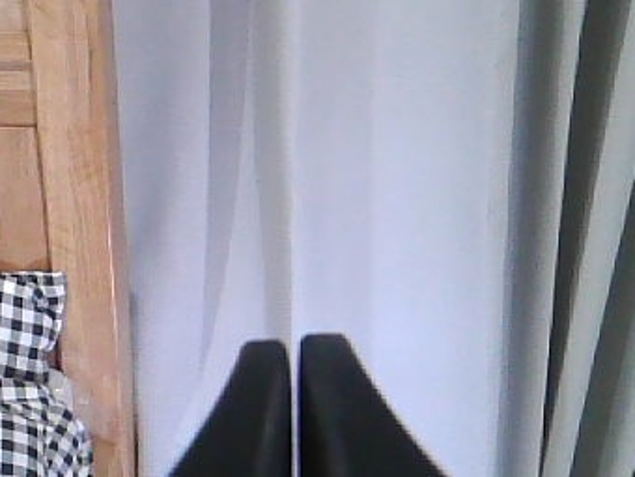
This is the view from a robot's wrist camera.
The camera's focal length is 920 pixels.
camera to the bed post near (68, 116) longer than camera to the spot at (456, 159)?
No
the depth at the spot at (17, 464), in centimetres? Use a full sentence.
The distance from the camera to the spot at (17, 464) is 72.5 centimetres.
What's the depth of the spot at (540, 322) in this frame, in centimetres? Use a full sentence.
Measured from the camera, the spot at (540, 322) is 113.0 centimetres away.
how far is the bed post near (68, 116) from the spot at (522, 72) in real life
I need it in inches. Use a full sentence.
The spot at (522, 72) and the bed post near (68, 116) are 18.9 inches apart.
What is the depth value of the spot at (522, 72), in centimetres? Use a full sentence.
The distance between the lens and the spot at (522, 72) is 98.5 centimetres.
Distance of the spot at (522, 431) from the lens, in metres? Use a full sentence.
The camera is separated from the spot at (522, 431) by 1.202 metres.
